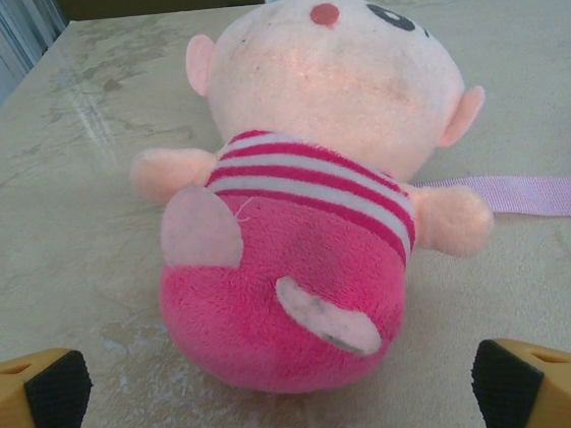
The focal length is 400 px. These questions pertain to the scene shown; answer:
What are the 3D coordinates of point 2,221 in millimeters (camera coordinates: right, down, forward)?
(-168, 4, 228)

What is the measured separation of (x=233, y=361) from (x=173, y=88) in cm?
24.7

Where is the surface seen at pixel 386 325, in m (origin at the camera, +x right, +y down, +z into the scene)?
(0.028, 0.031, 0.112)

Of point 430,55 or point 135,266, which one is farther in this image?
point 135,266

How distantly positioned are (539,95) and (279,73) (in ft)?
0.662

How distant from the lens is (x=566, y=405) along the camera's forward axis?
0.218 ft

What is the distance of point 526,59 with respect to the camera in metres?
0.288

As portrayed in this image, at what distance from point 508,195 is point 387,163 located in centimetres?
10.0

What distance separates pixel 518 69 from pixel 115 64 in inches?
12.56

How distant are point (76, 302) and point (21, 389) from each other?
129mm

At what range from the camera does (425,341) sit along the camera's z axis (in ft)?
0.534

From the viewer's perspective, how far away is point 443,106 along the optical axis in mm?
153

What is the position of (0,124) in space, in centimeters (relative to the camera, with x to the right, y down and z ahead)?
(-22.0, -6.9, 29.6)

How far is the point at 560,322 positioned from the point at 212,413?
0.144m

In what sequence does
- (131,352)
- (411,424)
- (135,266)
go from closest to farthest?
(411,424) < (131,352) < (135,266)

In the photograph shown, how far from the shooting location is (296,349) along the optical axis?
0.112 meters

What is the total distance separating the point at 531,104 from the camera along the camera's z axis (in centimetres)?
25.5

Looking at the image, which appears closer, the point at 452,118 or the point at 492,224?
the point at 492,224

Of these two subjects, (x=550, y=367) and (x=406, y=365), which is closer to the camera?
(x=550, y=367)

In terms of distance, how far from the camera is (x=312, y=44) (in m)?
0.148

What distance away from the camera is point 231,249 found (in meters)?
0.113

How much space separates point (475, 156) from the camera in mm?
228

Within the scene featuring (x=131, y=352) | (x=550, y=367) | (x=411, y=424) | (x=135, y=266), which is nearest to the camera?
(x=550, y=367)
